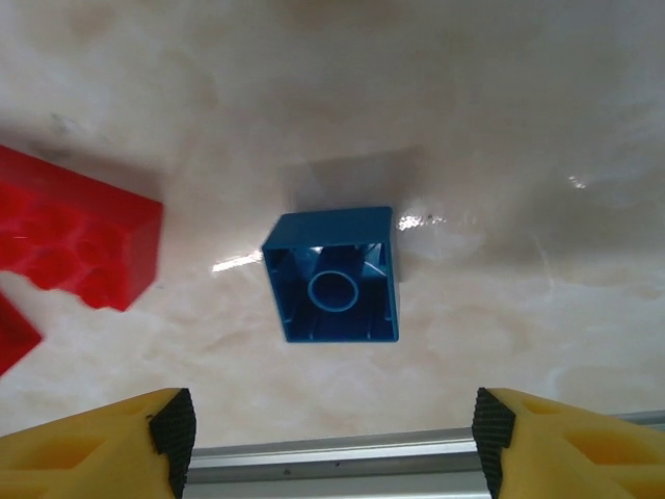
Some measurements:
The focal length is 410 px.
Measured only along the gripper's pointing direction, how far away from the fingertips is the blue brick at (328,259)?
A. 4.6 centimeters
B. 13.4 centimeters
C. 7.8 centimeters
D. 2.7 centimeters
D

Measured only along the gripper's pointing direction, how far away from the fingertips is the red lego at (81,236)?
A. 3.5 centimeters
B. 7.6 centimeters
A

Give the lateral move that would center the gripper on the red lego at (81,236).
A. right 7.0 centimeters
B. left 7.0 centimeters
B

